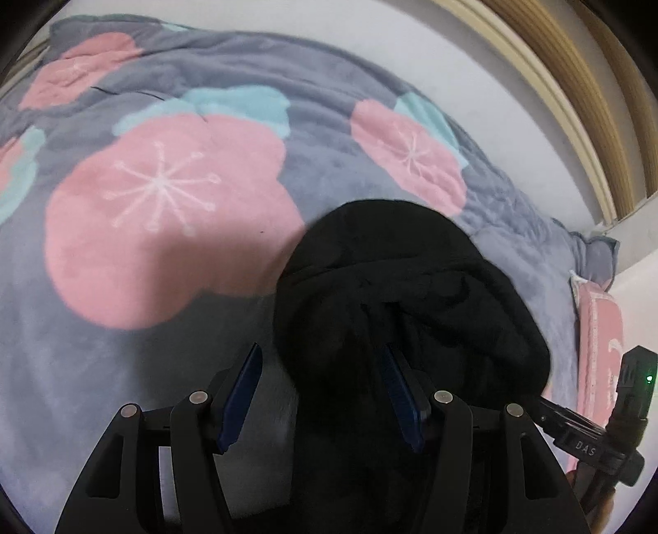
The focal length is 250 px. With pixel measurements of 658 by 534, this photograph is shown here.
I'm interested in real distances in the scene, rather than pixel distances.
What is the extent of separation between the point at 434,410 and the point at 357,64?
456 millimetres

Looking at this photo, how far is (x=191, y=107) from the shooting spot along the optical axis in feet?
0.64

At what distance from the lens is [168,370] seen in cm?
12.7

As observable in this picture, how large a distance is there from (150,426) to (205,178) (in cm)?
17.8

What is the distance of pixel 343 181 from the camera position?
0.23 metres

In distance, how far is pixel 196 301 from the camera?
149 millimetres

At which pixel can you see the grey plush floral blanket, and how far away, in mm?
(123, 369), 113 mm

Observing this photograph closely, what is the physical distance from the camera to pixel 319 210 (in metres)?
0.21

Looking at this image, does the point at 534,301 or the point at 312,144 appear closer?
the point at 312,144

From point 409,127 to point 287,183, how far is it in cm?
24.2

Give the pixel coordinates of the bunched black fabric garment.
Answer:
(403, 296)

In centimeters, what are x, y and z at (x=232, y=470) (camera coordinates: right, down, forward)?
(-5.8, 12.2, 11.9)

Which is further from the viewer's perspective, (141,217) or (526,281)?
(526,281)

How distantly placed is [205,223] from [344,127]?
8.01 inches

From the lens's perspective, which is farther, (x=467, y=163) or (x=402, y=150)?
(x=467, y=163)

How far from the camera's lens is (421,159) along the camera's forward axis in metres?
0.31

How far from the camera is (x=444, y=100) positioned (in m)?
0.35

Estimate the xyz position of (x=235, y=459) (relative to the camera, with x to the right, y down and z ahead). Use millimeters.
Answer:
(-56, 115, 124)

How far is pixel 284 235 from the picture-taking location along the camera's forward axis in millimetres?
191
